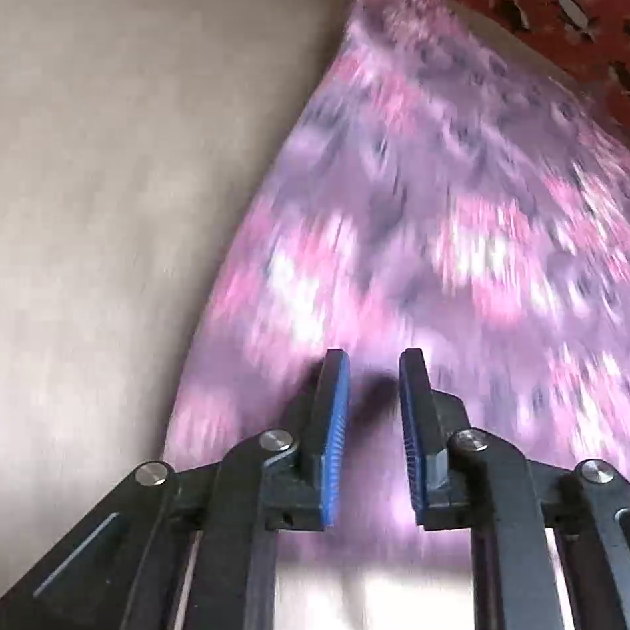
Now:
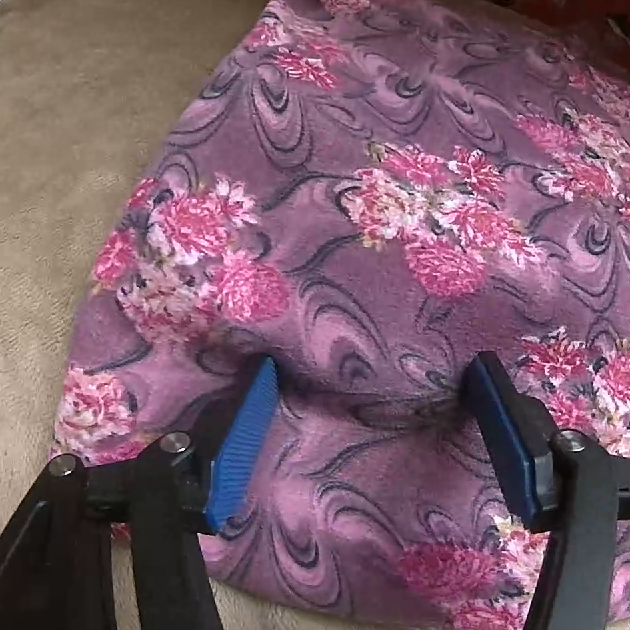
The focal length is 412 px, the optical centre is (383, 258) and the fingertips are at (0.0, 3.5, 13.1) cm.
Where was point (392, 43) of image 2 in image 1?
[447, 83]
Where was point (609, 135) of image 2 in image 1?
[603, 193]
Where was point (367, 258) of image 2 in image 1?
[445, 295]
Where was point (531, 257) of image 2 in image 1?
[548, 299]
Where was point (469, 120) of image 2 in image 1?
[512, 176]
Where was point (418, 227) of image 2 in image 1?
[480, 270]
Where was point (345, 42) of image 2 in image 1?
[411, 79]
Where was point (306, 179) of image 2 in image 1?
[401, 221]
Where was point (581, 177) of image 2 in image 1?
[581, 231]
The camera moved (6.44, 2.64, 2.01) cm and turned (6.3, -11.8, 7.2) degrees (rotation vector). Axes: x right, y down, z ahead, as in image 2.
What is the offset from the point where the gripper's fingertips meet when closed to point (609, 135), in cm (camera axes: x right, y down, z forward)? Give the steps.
In image 1: (603, 193)
Lens distortion: large, but it mostly cancels out here
With the camera's turn undone = (603, 193) rotated by (-6.3, 11.8, -7.2) degrees = (713, 197)
Shift in x = 713 − 609 = 104 px
Pixels from centre = 713 − 383 = 330 px
Depth = (focal length × move right − pixels from centre × move ahead) ÷ shift = (412 × 6.44 − 330 × 2.01) ÷ 104 = (2653.28 − 663.3) ÷ 104 = 1989.98 ÷ 104 = 19.1 cm
Right of the camera ≈ 12.2 cm
Down from the camera ≈ -6.7 cm
From the fingertips = (right, down, depth) − fingertips = (12.2, -6.7, 19.1) − (0.0, 3.5, 13.1) = (12.2, -10.2, 6.0) cm
Would the fingertips close on that exact spot? no
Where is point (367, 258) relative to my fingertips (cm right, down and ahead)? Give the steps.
In image 1: (445, 295)
Lens distortion: small
With the camera's turn undone = (445, 295) rotated by (-6.3, 11.8, -7.2) degrees = (545, 330)
Shift in x = 545 − 367 = 178 px
Pixels from centre = 545 − 383 = 162 px
Depth = (focal length × move right − pixels from centre × move ahead) ÷ shift = (412 × 6.44 − 162 × 2.01) ÷ 178 = (2653.28 − 325.62) ÷ 178 = 2327.66 ÷ 178 = 13.1 cm
Right of the camera = (x − centre x) × depth ÷ focal length = (367 − 383) × 13.1 ÷ 412 = -0.5 cm
Down from the camera = (y − centre y) × depth ÷ focal length = (258 − 258) × 13.1 ÷ 412 = 0.0 cm
From the fingertips = (right, down, depth) − fingertips = (-0.5, 0.0, 13.1) − (0.0, 3.5, 13.1) = (-0.5, -3.5, 0.0) cm
Would the fingertips close on that exact spot? no
